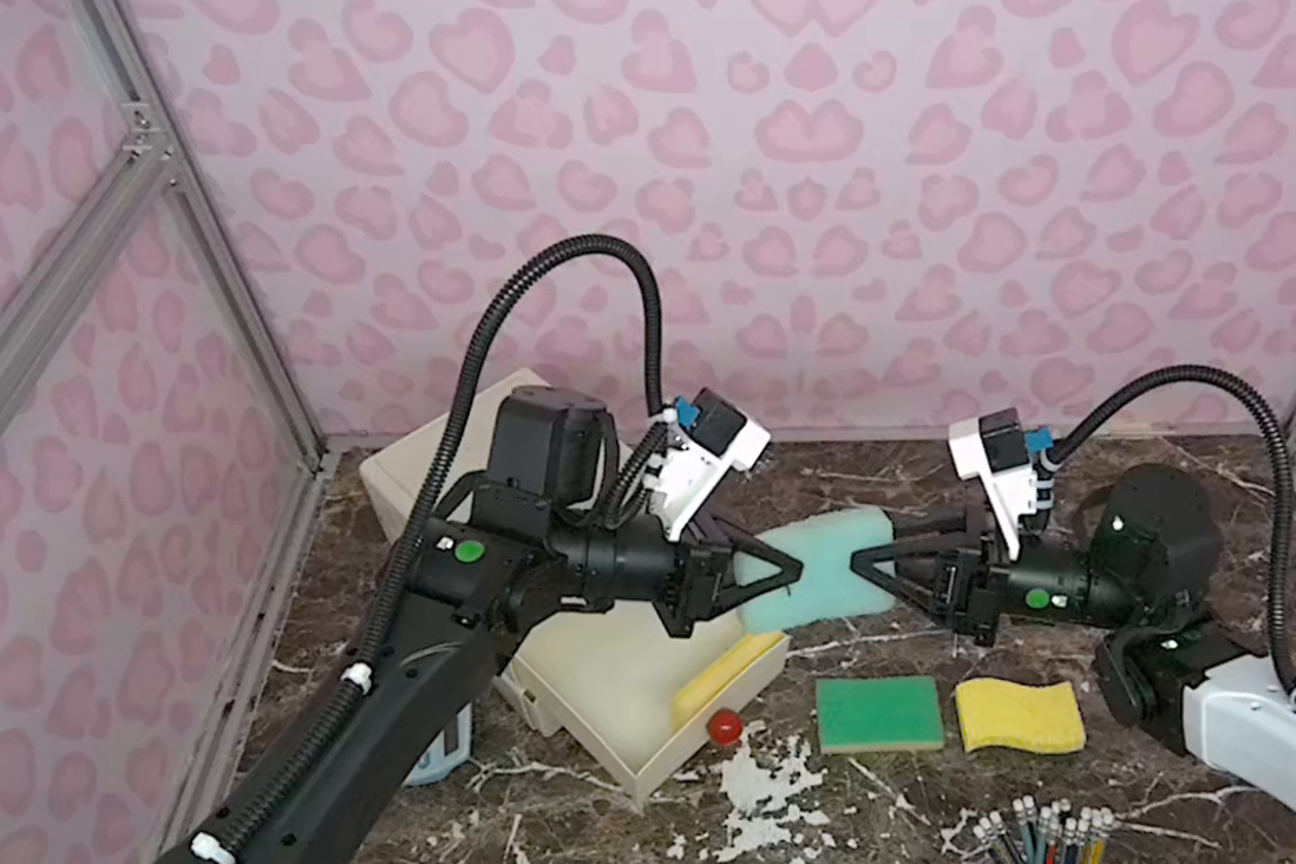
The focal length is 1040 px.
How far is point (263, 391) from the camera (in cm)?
117.1
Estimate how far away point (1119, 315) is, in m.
1.149
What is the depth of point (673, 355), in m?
1.190
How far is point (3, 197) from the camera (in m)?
0.790
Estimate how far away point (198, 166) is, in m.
0.992
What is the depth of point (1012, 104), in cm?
97.1
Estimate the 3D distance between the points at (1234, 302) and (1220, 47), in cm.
30.1
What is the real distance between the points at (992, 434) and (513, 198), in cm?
60.7
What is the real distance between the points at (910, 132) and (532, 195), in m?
0.376
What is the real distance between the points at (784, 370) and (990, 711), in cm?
46.5
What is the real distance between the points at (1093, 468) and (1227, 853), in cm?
46.1
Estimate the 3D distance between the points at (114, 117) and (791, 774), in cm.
84.4
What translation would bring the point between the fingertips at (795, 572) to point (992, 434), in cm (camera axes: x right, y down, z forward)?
12.2, -9.1, -5.9
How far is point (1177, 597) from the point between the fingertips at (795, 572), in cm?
24.6
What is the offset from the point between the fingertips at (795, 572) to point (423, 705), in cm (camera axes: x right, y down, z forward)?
-19.1, 5.5, -21.0
